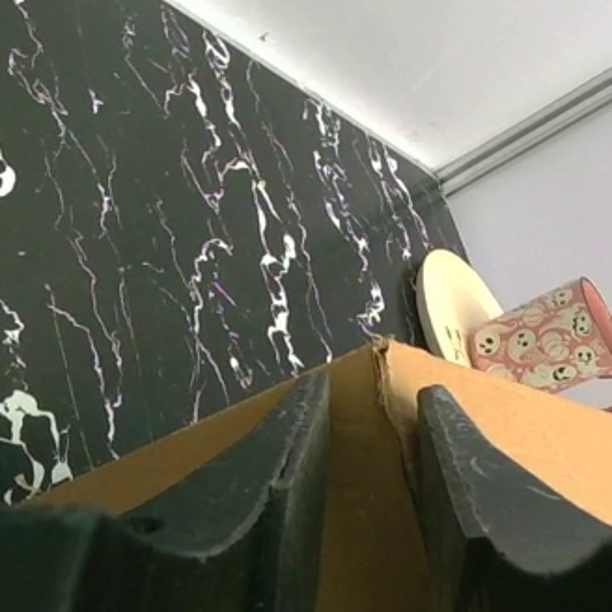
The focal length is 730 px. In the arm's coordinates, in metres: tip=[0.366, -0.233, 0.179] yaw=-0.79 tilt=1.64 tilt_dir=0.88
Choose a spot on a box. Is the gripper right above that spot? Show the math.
Box: pixel (377, 430)
Where the gripper would land: (373, 401)
Offset right in the picture ≈ 0.001 m
Offset up in the picture ≈ -0.006 m
Picture right, in the arm's axes = (cos(yaw), sin(yaw)) = (cos(-0.79), sin(-0.79)) = (0.704, -0.710)
Picture up, in the arm's axes = (-sin(yaw), cos(yaw)) = (0.710, 0.704)
Move = offset right × picture right + offset up × picture up = 0.001 × (0.704, -0.710) + (-0.006) × (0.710, 0.704) = (-0.004, -0.005) m
New position = tip + move = (0.366, -0.233) + (-0.004, -0.005) = (0.362, -0.238) m
Distance to move = √((-0.004)² + (-0.005)²) = 0.006 m
Lined up (within 0.02 m)? 0.006 < 0.02, so yes
